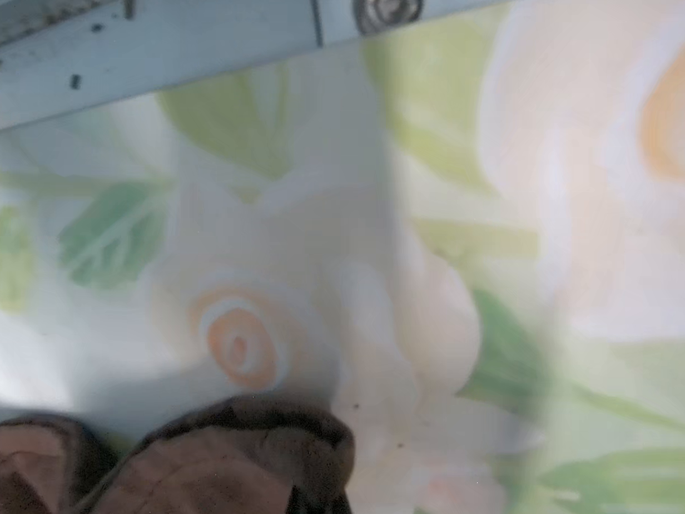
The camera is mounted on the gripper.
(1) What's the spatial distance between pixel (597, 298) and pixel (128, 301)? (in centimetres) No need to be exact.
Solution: About 11 cm
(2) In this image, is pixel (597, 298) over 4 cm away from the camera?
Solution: Yes
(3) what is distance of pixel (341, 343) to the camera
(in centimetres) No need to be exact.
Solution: About 9 cm
